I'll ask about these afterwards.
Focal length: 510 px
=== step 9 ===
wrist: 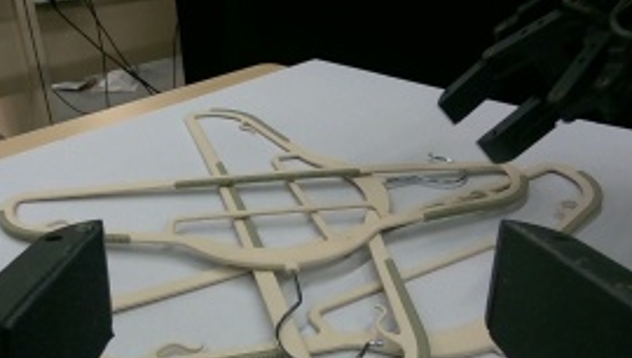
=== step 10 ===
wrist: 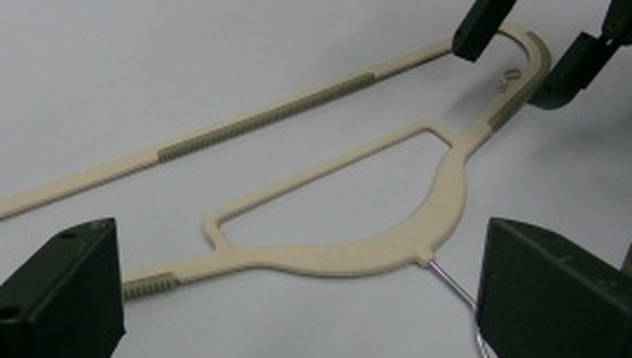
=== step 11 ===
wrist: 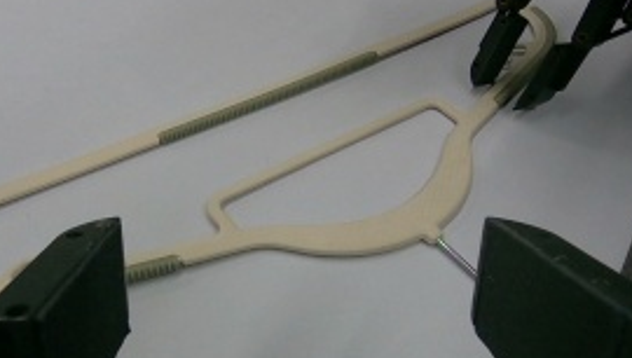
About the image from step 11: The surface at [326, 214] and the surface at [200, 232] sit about 6 cm from each other.
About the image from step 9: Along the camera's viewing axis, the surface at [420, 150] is 49 cm out.
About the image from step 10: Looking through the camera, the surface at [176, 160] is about 27 cm away.
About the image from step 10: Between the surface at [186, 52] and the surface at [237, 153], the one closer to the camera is the surface at [237, 153].
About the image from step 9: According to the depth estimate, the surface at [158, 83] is 197 cm from the camera.
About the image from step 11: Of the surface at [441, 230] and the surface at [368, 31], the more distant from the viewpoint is the surface at [368, 31].
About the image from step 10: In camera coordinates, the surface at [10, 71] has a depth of 30 cm.
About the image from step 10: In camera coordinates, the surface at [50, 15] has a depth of 36 cm.
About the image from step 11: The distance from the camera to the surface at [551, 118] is 31 cm.
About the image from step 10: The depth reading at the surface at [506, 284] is 9 cm.
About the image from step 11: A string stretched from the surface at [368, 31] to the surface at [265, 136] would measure 13 cm.
